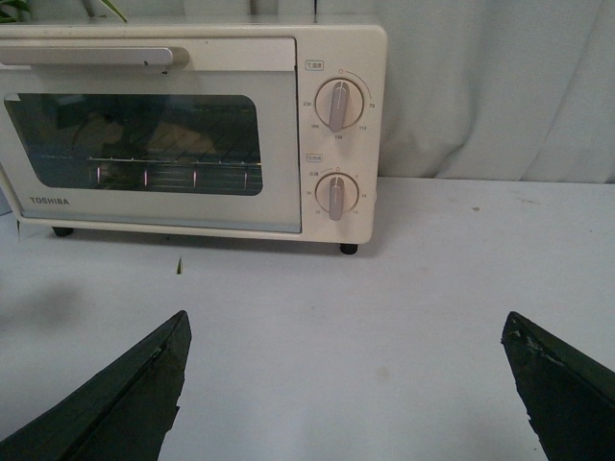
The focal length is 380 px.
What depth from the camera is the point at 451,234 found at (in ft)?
1.366

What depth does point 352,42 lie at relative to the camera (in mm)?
259

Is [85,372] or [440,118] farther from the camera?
[440,118]

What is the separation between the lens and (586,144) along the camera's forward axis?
48.7 cm

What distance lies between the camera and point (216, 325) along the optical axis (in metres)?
0.304

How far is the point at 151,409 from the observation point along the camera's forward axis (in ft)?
0.261

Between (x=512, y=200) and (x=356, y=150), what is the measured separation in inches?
11.24

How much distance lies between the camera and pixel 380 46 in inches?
10.17

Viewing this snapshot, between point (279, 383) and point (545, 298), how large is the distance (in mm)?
243

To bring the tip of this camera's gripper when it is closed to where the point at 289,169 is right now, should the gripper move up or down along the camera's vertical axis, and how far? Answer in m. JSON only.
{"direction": "up", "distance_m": 0.077}

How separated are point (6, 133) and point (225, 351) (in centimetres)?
28.1

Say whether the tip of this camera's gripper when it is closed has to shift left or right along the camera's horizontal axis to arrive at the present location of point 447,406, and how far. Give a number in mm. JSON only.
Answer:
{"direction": "right", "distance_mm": 82}

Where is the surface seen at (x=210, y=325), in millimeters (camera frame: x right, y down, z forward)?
(-77, 71, 304)

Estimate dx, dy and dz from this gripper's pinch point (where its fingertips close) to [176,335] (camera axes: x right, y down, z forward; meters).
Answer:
(-0.039, 0.001, -0.011)

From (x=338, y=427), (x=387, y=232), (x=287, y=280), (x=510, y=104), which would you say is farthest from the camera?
(x=510, y=104)

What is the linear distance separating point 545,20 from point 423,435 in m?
0.441

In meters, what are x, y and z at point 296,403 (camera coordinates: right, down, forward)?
(-0.007, 0.109, 0.246)

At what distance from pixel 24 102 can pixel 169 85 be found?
0.438 ft

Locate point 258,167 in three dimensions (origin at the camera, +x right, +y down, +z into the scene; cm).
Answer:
(-4.1, -5.7, 32.1)

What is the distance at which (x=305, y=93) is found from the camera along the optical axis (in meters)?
0.281

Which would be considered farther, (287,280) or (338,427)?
(287,280)

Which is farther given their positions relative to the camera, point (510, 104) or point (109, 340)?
point (510, 104)

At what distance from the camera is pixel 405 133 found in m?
0.501

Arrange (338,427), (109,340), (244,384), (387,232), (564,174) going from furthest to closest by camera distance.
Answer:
(564,174)
(387,232)
(109,340)
(244,384)
(338,427)

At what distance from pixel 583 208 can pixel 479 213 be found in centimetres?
13.2

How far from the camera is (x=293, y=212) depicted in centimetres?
33.9

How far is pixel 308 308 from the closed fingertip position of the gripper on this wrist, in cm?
22.2
